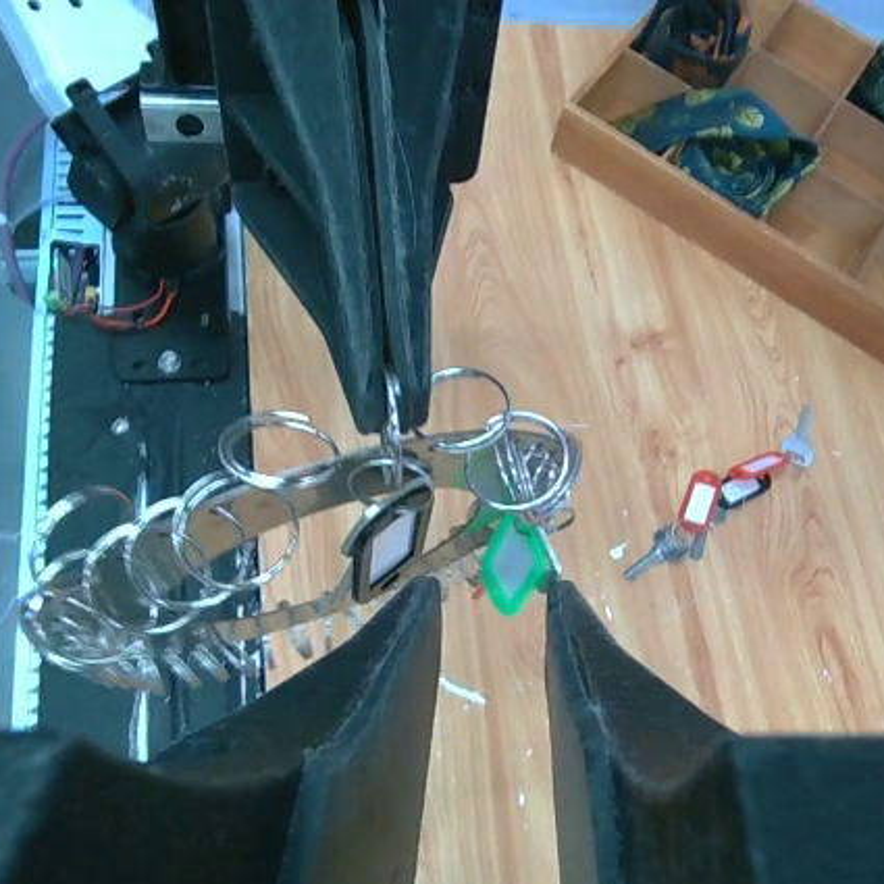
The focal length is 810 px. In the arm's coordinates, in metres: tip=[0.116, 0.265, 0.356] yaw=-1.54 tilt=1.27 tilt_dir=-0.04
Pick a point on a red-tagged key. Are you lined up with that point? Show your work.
Red-tagged key: at (695, 518)
Spot straight below the gripper: (388, 756)
Gap right in the picture ≈ 0.195 m
Gap up in the picture ≈ 0.157 m
Picture right, in the arm's axes = (cos(yaw), sin(yaw)) = (cos(-1.54), sin(-1.54)) = (0.031, -1.000)
Picture up, in the arm's axes = (-sin(yaw), cos(yaw)) = (1.000, 0.031)
Move = gap right * picture right + gap up * picture up = 0.195 * (0.031, -1.000) + 0.157 * (1.000, 0.031) = (0.163, -0.190) m
Goal = tip + move = (0.116, 0.265) + (0.163, -0.190) = (0.279, 0.075) m
Distance to move = sqrt(0.163^2 + (-0.190)^2) = 0.250 m
Lined up (within 0.02 m)? 0.250 >= 0.02, so no
